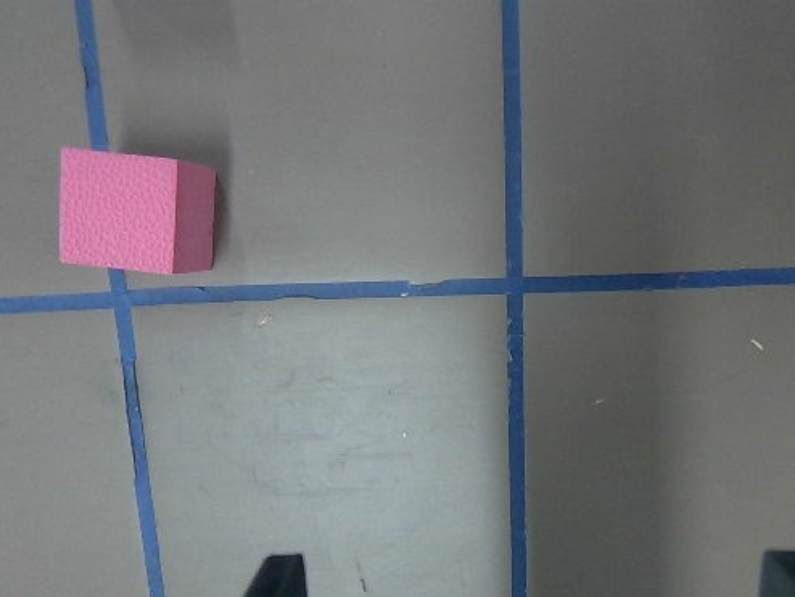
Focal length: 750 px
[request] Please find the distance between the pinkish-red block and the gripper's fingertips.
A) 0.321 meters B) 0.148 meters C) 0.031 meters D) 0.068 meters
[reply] A) 0.321 meters
